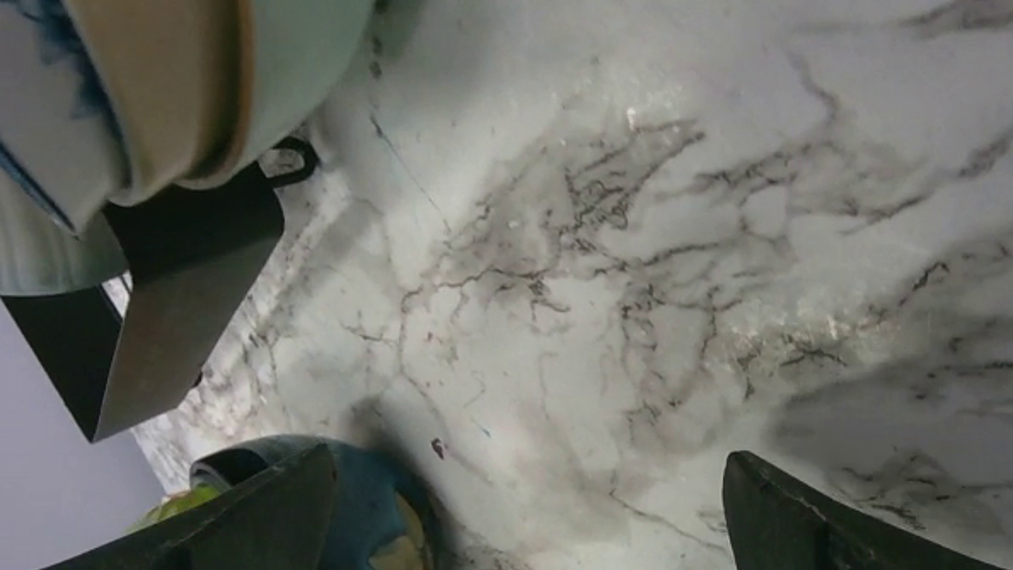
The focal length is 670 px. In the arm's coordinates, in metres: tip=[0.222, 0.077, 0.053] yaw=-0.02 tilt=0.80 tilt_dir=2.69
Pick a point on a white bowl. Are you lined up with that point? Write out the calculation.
White bowl: pixel (62, 151)
Spot straight below the gripper: (639, 386)
Offset right in the picture: about -0.051 m
Offset up in the picture: about 0.071 m
Picture right, in the arm's axes = (cos(yaw), sin(yaw)) = (cos(-0.02), sin(-0.02)) = (1.000, -0.020)
Picture up, in the arm's axes = (-sin(yaw), cos(yaw)) = (0.020, 1.000)
Move = offset right * picture right + offset up * picture up = -0.051 * (1.000, -0.020) + 0.071 * (0.020, 1.000) = (-0.050, 0.072) m
Goal = tip + move = (0.222, 0.077) + (-0.050, 0.072) = (0.172, 0.149) m
Length of the move = sqrt((-0.050)^2 + 0.072^2) = 0.088 m
Lined up (within 0.02 m)? 0.088 >= 0.02, so no
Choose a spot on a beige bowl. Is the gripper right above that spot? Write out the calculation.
Beige bowl: pixel (157, 23)
Spot straight below the gripper: (639, 386)
Offset right in the picture: about -0.035 m
Offset up in the picture: about 0.089 m
Picture right, in the arm's axes = (cos(yaw), sin(yaw)) = (cos(-0.02), sin(-0.02)) = (1.000, -0.020)
Picture up, in the arm's axes = (-sin(yaw), cos(yaw)) = (0.020, 1.000)
Move = offset right * picture right + offset up * picture up = -0.035 * (1.000, -0.020) + 0.089 * (0.020, 1.000) = (-0.033, 0.090) m
Goal = tip + move = (0.222, 0.077) + (-0.033, 0.090) = (0.189, 0.167) m
Length of the move = sqrt((-0.033)^2 + 0.090^2) = 0.096 m
Lined up (within 0.02 m)? 0.096 >= 0.02, so no
